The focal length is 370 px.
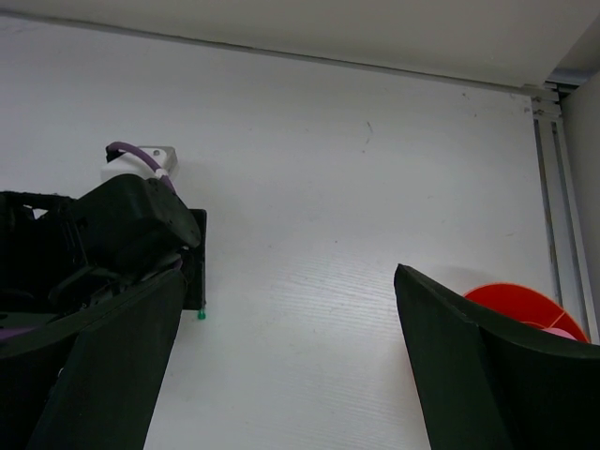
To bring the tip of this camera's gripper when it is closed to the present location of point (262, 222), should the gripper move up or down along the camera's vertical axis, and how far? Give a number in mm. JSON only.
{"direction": "up", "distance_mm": 26}

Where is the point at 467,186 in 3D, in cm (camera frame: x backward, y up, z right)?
(-53.1, 6.0, 23.9)

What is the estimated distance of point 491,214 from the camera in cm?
51.3

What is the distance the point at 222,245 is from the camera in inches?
18.99

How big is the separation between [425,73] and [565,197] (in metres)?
0.30

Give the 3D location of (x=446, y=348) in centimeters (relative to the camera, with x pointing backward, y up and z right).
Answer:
(-9.8, -3.2, 3.8)

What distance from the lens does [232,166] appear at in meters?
0.54

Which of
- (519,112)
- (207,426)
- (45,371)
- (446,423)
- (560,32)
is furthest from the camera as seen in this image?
(519,112)

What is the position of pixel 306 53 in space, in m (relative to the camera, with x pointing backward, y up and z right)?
(-0.645, 0.304, 0.008)

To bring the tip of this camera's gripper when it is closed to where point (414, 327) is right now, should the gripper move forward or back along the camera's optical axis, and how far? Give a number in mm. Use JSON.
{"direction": "back", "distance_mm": 25}

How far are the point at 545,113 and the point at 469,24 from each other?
0.20 metres

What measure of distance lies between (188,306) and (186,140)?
288 mm

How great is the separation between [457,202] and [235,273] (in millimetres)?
321

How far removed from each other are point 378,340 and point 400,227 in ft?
0.51

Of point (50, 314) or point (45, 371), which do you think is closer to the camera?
point (45, 371)

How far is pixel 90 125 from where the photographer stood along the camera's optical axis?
22.03 inches

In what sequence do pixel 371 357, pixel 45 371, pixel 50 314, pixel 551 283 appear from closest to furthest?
pixel 45 371 < pixel 50 314 < pixel 371 357 < pixel 551 283

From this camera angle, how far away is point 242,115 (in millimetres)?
575

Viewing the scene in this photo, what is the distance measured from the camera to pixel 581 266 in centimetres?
50.3

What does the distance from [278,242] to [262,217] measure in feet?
0.14

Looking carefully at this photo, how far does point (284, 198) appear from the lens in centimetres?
51.4

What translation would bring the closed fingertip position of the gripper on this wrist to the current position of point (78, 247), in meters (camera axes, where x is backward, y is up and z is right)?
(-0.069, 0.008, -0.128)

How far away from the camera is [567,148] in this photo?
605 mm

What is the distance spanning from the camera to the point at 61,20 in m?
0.66

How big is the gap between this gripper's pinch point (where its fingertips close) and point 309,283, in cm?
31.9

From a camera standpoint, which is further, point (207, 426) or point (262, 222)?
point (262, 222)

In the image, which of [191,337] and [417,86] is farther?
[417,86]
